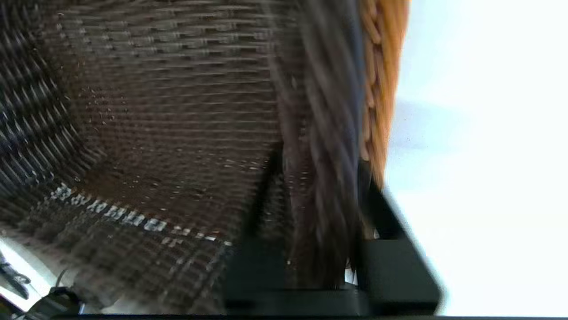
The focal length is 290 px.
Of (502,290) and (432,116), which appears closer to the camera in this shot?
(432,116)

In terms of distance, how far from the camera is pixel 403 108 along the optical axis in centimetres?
23.2

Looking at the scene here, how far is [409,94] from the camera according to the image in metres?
0.225

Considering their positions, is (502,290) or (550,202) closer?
(550,202)

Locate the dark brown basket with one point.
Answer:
(155, 133)

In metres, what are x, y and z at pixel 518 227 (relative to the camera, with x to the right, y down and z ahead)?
(0.198, 0.055, 0.241)

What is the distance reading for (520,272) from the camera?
0.848ft

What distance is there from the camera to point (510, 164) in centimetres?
22.1

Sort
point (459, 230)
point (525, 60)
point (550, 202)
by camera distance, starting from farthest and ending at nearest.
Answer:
point (459, 230) → point (550, 202) → point (525, 60)

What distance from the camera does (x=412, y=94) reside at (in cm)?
22.4

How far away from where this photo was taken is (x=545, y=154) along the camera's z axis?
21.0cm

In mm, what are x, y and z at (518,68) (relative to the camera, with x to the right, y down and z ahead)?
(158, -64, 193)

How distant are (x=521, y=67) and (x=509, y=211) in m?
0.118

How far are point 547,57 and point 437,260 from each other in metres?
0.196

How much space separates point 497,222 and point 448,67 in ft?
0.466

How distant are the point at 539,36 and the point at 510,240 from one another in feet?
0.546

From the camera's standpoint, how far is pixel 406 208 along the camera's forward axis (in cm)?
27.2

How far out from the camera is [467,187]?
242mm
